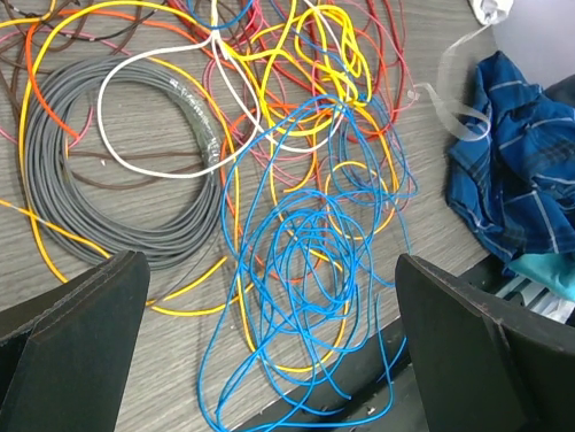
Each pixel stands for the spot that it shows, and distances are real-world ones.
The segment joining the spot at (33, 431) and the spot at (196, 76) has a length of 9.8 inches.
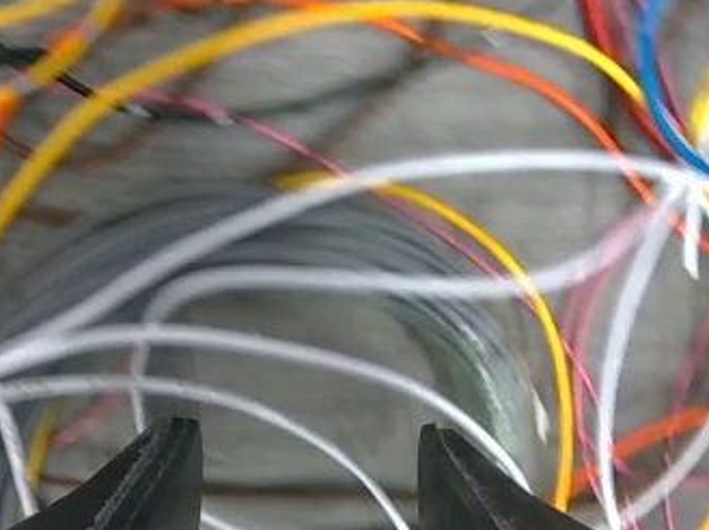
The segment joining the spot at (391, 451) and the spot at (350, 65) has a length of 2.8 inches.
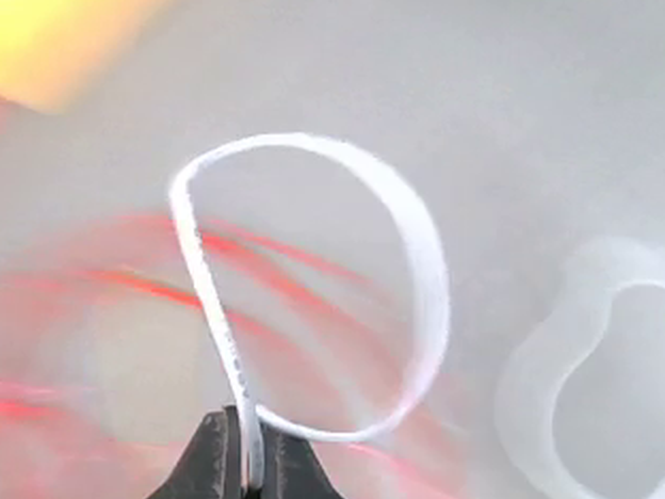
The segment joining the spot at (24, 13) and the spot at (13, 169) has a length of 3.4 inches.
